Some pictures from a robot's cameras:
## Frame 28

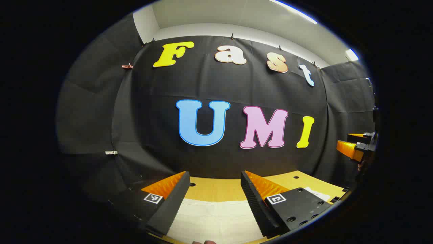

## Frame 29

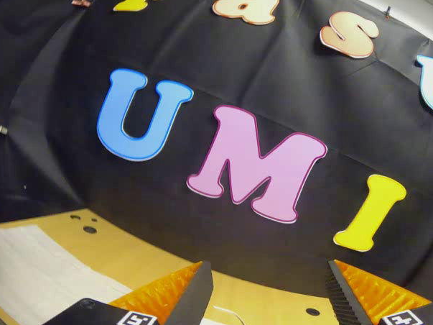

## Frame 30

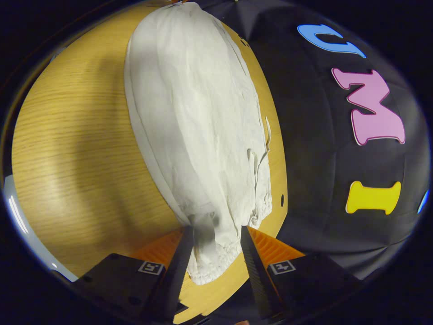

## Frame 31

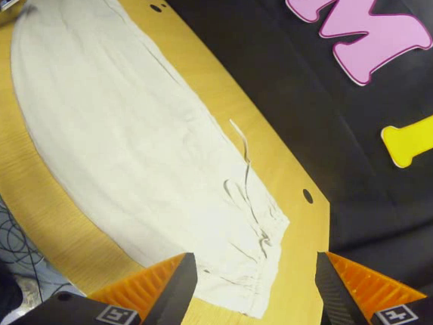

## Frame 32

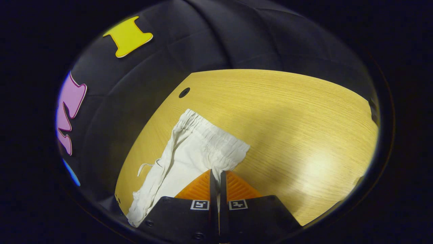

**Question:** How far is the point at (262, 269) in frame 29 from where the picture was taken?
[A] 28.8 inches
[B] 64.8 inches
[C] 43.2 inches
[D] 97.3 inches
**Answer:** [A] 28.8 inches

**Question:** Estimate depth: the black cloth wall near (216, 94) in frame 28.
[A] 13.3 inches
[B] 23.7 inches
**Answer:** [B] 23.7 inches

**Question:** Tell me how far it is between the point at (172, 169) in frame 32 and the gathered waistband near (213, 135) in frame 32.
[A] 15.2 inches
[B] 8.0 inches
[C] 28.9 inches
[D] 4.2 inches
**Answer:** [D] 4.2 inches

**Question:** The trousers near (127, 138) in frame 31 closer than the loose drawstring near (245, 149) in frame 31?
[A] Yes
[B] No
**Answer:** [A] Yes

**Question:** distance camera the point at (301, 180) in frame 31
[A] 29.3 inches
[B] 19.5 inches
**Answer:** [A] 29.3 inches

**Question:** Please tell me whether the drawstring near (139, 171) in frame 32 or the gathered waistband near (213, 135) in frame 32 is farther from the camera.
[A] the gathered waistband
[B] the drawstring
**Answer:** [B] the drawstring

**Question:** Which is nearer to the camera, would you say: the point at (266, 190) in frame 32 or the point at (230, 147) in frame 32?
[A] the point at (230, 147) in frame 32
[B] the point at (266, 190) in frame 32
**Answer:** [B] the point at (266, 190) in frame 32

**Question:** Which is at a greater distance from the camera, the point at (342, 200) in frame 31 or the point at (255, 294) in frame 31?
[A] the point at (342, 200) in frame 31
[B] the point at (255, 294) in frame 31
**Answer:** [A] the point at (342, 200) in frame 31

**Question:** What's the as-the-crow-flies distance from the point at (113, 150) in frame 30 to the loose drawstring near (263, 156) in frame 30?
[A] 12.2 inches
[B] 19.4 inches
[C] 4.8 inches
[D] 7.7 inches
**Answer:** [A] 12.2 inches

